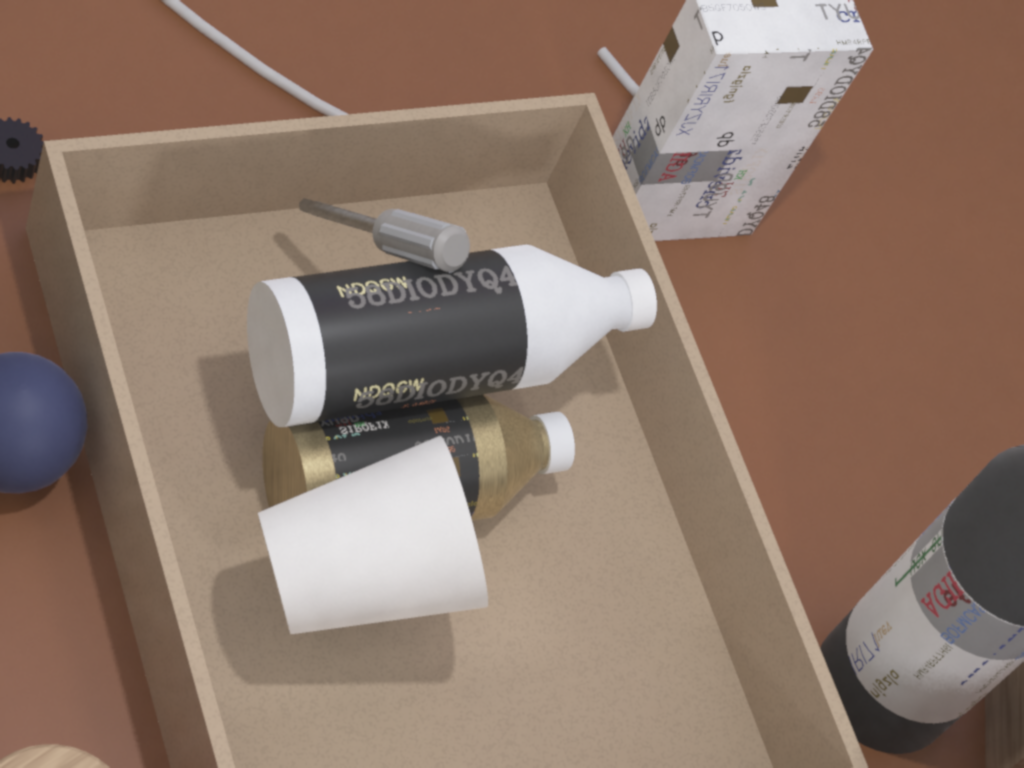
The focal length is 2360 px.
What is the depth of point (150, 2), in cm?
130.9
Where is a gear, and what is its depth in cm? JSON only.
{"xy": [19, 150], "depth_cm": 121.7}
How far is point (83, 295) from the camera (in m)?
1.12
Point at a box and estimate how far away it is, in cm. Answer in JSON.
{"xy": [735, 109], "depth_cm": 122.7}
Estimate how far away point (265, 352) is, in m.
1.12
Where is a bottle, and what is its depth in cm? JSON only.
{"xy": [430, 331], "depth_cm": 110.3}
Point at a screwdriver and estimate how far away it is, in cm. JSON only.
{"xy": [403, 234], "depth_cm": 112.4}
